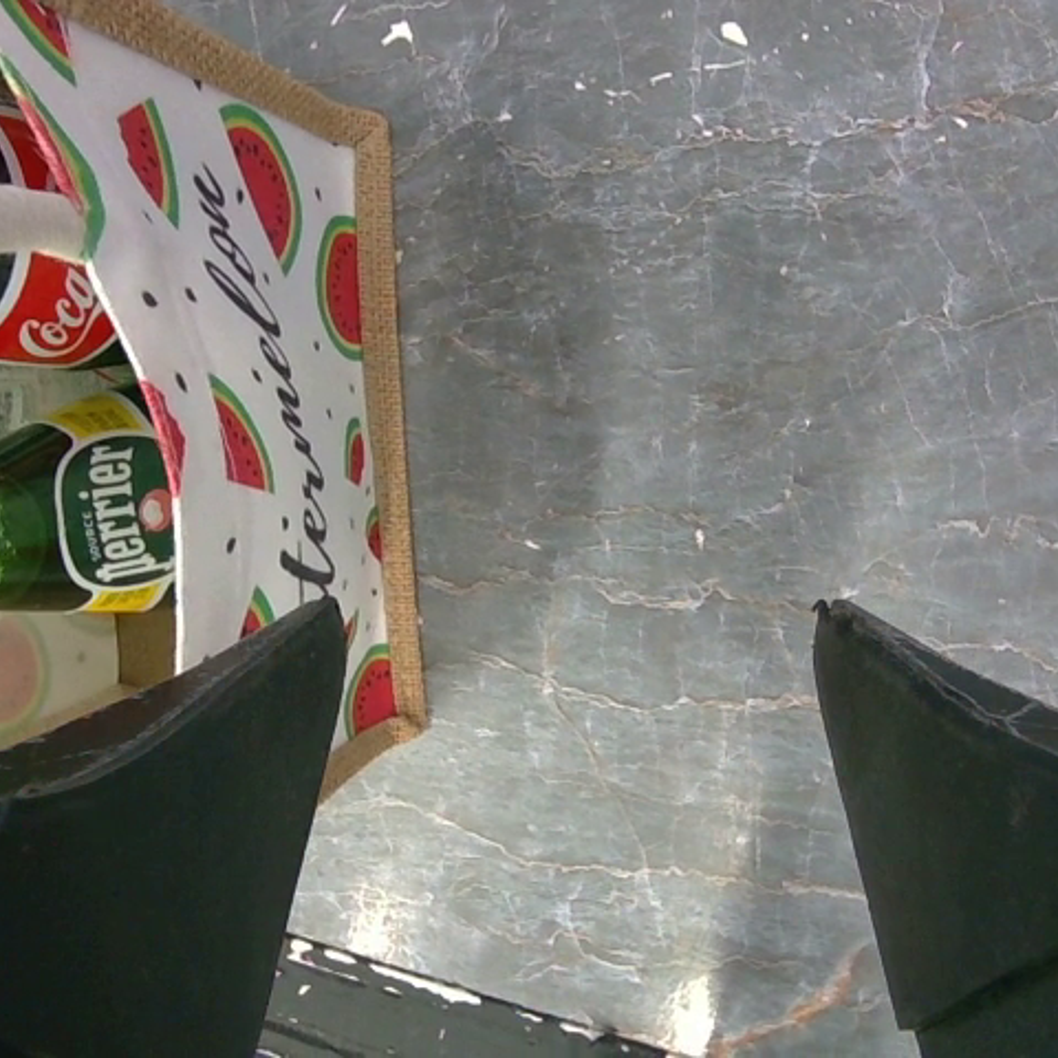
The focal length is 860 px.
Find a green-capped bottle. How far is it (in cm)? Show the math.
Pixel: (54, 519)
Edges: (15, 433), (30, 609)
Span in the image = √((30 - 15)² + (609 - 433)²) = 177 px
True span ≈ 4.0 cm
Distance from the camera = focal length × true span / span in the image = 860 × 4.0 / 177 = 19.4 cm
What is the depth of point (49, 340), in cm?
18.8
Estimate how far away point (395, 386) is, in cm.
30.5
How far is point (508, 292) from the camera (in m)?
0.295
